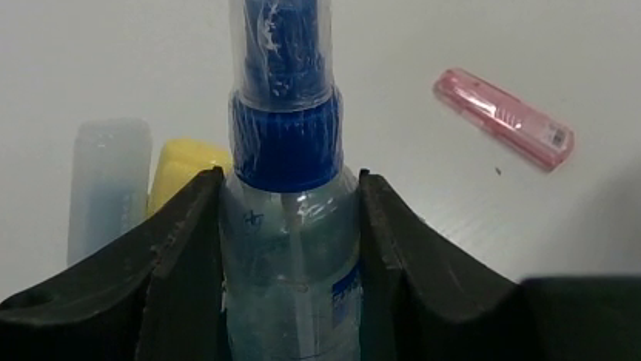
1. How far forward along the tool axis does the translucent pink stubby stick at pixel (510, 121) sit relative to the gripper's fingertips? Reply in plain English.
Along the gripper's pointing direction, the translucent pink stubby stick at pixel (510, 121) lies ahead of the fingertips by 140mm.
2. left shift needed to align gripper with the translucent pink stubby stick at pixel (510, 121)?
no
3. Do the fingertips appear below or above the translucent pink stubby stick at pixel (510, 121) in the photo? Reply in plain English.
The fingertips appear below the translucent pink stubby stick at pixel (510, 121) in the photo.
